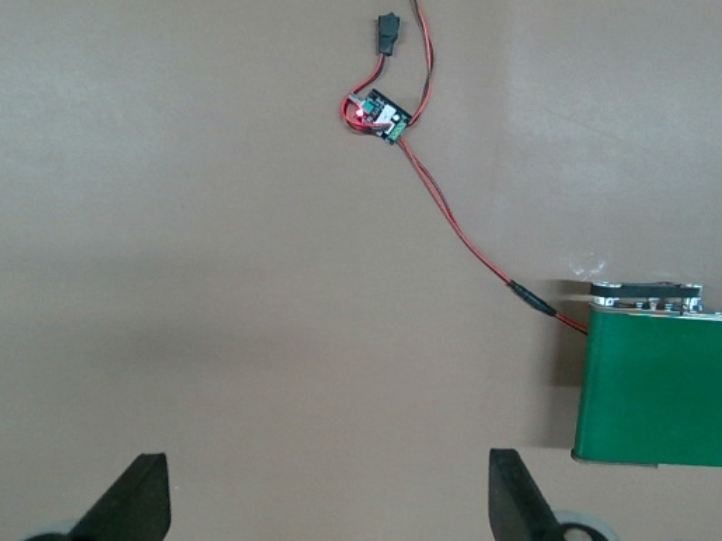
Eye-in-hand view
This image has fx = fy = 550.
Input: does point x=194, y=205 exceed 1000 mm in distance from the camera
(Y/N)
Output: N.
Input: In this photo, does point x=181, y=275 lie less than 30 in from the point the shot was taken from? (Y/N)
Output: Y.
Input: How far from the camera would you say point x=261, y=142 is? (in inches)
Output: Its depth is about 21.8 in.
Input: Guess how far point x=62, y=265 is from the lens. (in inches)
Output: I'd estimate 22.6 in.
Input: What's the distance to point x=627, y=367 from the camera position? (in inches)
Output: About 20.5 in from the camera.
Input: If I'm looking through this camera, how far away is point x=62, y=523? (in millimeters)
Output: That's 615 mm.
